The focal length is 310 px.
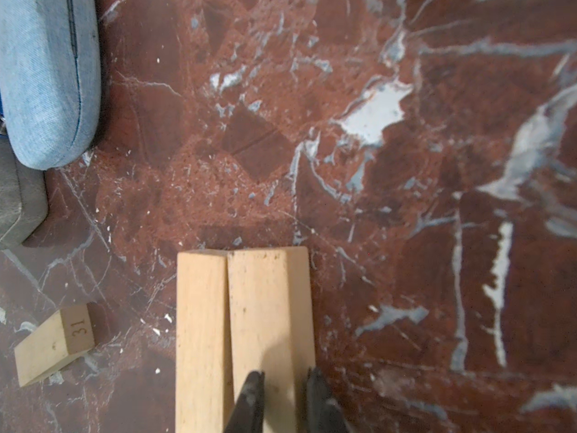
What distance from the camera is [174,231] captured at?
142 mm

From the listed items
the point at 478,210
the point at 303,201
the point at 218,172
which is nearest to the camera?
the point at 478,210

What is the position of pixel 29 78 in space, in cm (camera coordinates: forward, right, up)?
(14.5, -12.6, 6.3)

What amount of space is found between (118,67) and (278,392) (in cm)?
17.2

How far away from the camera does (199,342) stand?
0.363 ft

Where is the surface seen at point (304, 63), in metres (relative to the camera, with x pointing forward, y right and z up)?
(0.107, 0.006, 0.050)

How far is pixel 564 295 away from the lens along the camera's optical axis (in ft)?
0.237

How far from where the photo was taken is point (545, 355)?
74 mm

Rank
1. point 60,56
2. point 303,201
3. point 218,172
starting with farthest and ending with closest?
point 60,56 → point 218,172 → point 303,201

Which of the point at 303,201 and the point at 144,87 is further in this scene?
the point at 144,87

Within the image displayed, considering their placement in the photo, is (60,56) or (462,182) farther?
(60,56)

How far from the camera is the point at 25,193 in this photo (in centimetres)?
20.0

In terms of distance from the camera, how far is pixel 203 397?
0.357 ft

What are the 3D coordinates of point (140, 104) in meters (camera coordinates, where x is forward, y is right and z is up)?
(0.156, -0.076, 0.054)

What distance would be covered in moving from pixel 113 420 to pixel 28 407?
11.8 centimetres

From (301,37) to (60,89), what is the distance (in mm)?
121

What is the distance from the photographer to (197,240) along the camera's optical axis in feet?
0.440

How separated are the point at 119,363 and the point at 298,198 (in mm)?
135

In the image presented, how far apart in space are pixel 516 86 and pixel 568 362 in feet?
0.201

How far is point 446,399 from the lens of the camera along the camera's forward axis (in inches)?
3.33

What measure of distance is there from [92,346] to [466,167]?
204 mm

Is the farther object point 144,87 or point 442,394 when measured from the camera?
point 144,87

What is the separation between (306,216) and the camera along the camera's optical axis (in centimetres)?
10.6
